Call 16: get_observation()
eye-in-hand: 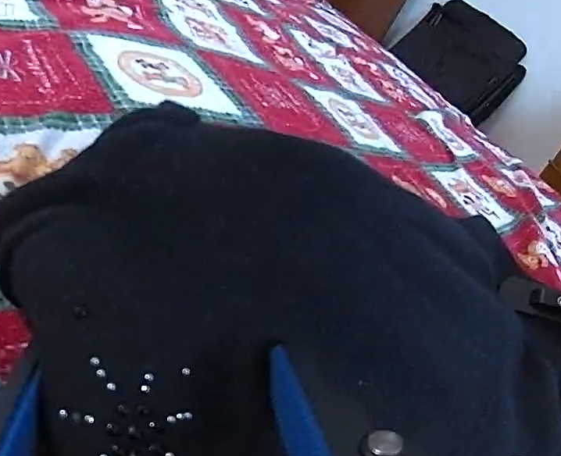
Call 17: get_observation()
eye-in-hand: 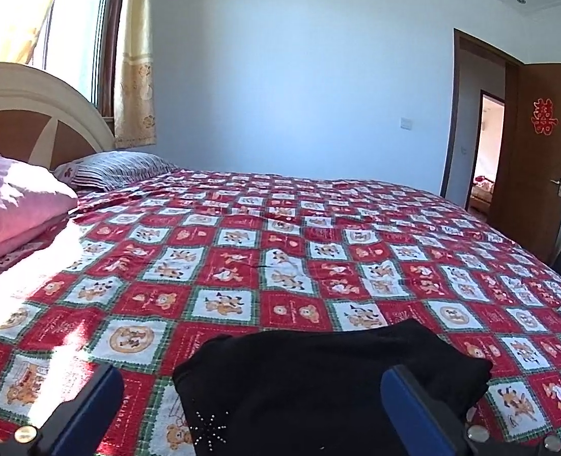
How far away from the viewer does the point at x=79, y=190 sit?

~1.027 m

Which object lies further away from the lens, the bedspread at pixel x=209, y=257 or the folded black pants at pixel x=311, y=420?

the bedspread

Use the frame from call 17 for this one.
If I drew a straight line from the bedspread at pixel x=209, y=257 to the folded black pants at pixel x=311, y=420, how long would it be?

~0.388 m

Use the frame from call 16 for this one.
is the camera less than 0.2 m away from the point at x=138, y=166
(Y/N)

Y

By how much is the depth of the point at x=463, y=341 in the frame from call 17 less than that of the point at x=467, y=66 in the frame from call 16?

1.692 m

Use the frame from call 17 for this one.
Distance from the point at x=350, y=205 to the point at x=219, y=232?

~0.568 m

